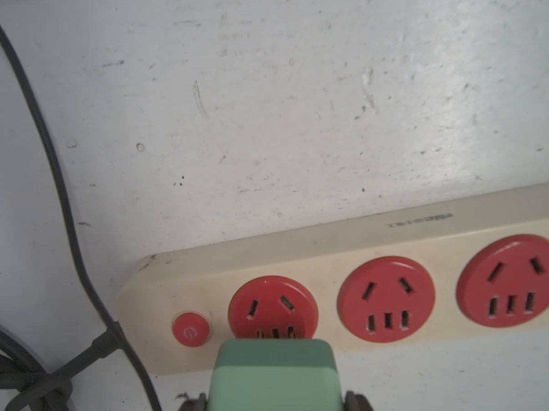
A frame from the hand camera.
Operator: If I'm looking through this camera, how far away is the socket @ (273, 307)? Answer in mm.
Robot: About 120 millimeters
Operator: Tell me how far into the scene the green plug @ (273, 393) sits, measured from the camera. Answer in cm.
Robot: About 8.5 centimeters
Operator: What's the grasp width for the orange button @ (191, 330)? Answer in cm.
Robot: About 1.6 centimeters
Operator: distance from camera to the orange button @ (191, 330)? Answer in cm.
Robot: About 12.7 centimeters
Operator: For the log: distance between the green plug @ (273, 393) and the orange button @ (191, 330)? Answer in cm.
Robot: About 5.1 centimeters
